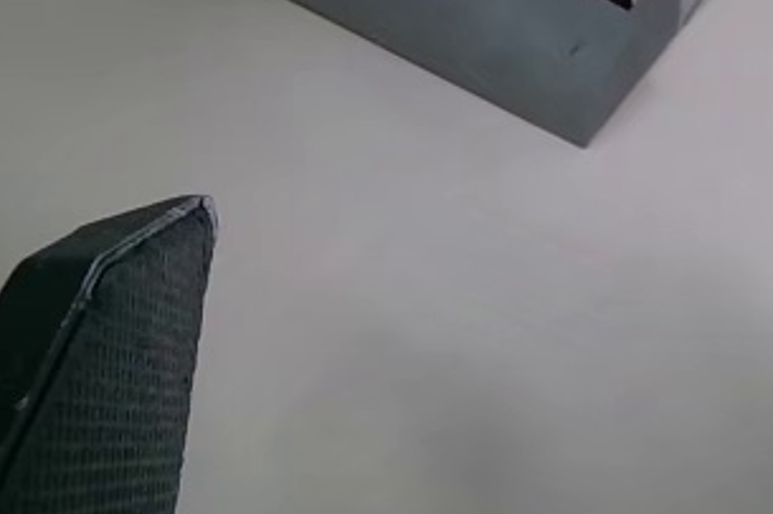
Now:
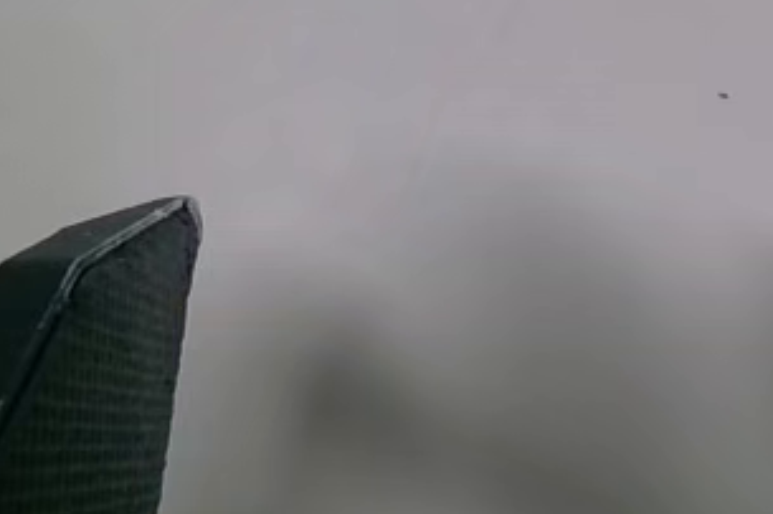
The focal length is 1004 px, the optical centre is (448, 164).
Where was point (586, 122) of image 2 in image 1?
out of view
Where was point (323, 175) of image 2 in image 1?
out of view
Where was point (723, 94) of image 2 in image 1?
out of view
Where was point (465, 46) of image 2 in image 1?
out of view
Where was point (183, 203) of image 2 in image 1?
on the gripper
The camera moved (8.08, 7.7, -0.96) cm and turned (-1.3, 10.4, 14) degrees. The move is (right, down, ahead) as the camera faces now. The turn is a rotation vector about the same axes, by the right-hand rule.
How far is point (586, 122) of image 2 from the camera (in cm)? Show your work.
In image 1: out of view, so can't triangulate
Depth ≈ 17.7 cm
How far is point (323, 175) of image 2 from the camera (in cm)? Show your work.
In image 1: out of view, so can't triangulate
Depth ≈ 16.7 cm
